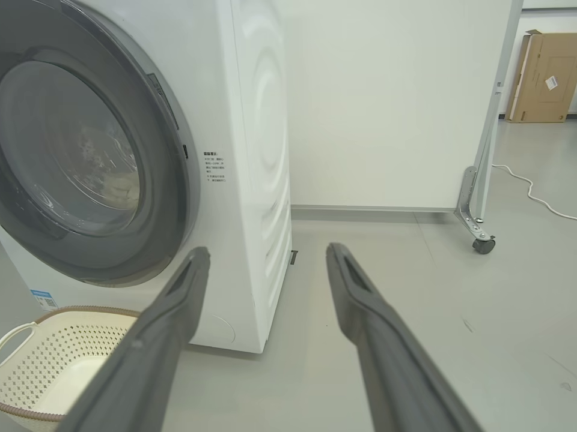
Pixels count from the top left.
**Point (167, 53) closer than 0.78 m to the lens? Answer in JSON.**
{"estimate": true}

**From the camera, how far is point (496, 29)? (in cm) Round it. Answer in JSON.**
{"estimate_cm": 86}

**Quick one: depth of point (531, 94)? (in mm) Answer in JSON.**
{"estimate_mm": 2395}

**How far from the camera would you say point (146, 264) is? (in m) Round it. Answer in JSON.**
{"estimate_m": 0.51}

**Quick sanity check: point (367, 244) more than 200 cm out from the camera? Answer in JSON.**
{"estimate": false}

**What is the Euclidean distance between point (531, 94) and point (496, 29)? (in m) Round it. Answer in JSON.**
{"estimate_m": 2.06}

